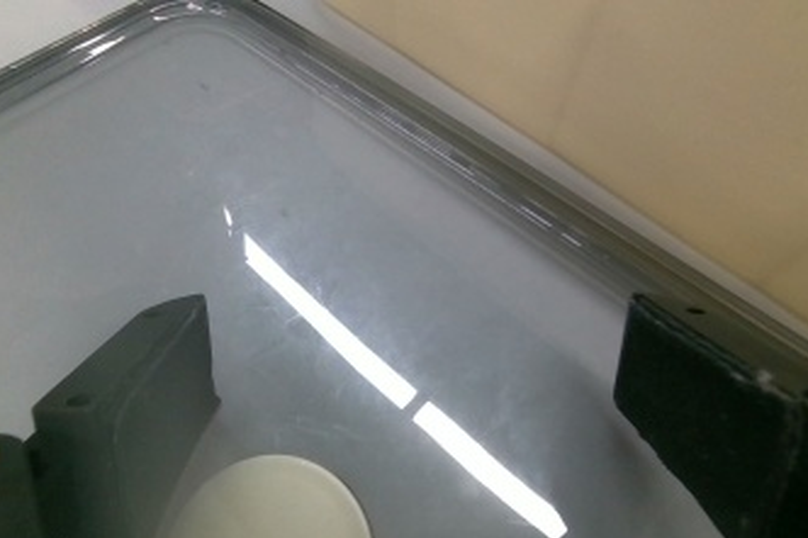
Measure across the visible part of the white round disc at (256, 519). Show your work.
True size ≈ 3.3 cm
Opposite edges: (178, 519), (363, 519)
Size in the image = 363 - 178 = 185 px
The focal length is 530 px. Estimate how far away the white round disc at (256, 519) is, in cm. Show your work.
Depth = focal length × true size / size in the image = 530 × 3.3 / 185 = 9.5 cm
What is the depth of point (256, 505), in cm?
9.4
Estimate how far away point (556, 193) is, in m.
0.131
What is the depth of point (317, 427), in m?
0.104
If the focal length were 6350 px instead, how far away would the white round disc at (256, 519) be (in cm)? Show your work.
Depth = focal length × true size / size in the image = 6350 × 3.3 / 185 = 113.3 cm
